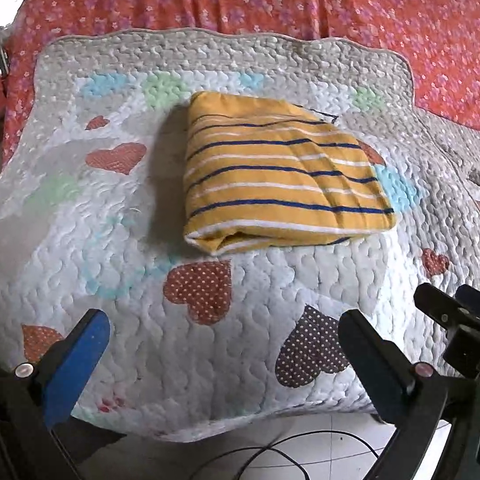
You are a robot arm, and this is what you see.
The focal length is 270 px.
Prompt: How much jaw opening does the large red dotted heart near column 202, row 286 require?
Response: 5.9 centimeters

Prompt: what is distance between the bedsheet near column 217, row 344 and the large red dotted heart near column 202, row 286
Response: 5.2 centimeters

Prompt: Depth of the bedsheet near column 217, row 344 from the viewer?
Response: 21.5 centimeters

